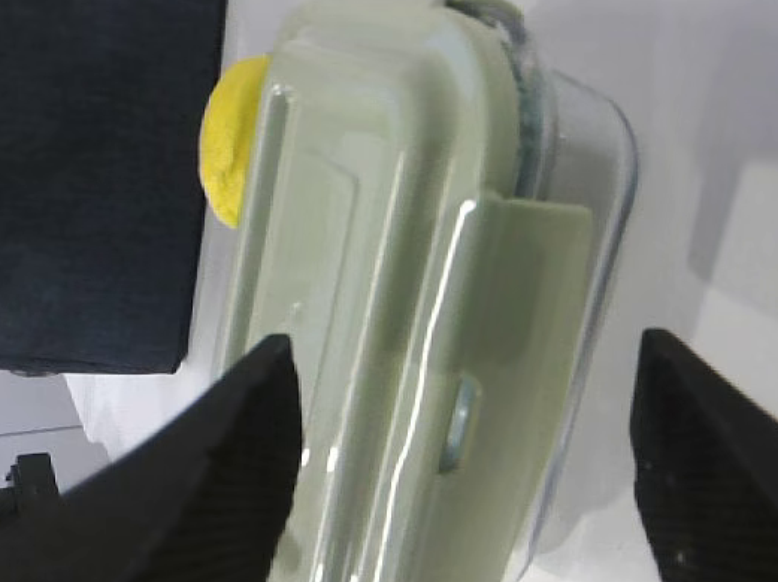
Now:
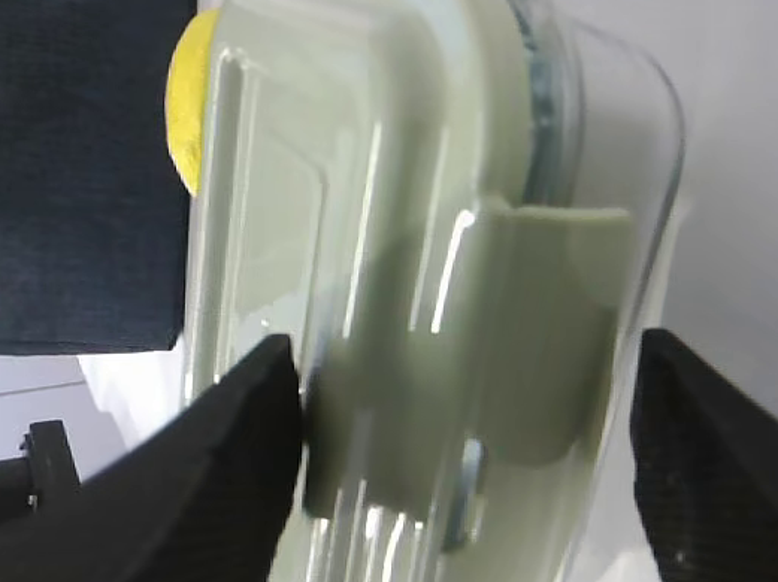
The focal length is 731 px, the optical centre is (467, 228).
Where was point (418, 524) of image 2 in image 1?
[420, 452]
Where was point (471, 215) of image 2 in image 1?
[472, 203]
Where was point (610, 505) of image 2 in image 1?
[574, 477]
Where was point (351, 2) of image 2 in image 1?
[386, 52]
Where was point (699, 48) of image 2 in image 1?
[651, 100]
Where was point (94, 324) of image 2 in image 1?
[106, 344]
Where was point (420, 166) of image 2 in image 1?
[435, 171]
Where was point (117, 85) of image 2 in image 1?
[147, 125]
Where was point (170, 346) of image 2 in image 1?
[174, 369]
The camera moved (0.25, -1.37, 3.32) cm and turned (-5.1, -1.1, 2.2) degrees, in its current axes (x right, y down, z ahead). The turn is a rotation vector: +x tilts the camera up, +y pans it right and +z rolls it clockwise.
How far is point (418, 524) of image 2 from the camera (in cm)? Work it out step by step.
In image 1: (420, 452)
Lens distortion: small
Corrected for the turn = (420, 452) rotated by (5.1, 1.1, -2.2) degrees = (442, 384)
Parallax in y = 384 - 524 = -140 px
Pixels from centre = 384 - 228 = 156 px
Depth = (focal length * move down - pixels from centre * move ahead) / parallax = (731 * (-1.37) - 156 * 3.32) / (-140) = (-1001.47 - 517.92) / (-140) = -1519.39 / (-140) = 10.9 cm
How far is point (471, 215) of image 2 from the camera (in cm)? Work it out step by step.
In image 1: (472, 203)
Lens distortion: small
Corrected for the turn = (472, 203) rotated by (5.1, 1.1, -2.2) degrees = (484, 137)
Parallax in y = 137 - 215 = -78 px
Pixels from centre = 137 - 228 = -91 px
Depth = (focal length * move down - pixels from centre * move ahead) / parallax = (731 * (-1.37) - (-91) * 3.32) / (-78) = (-1001.47 - (-302.12)) / (-78) = -699.35 / (-78) = 9.0 cm
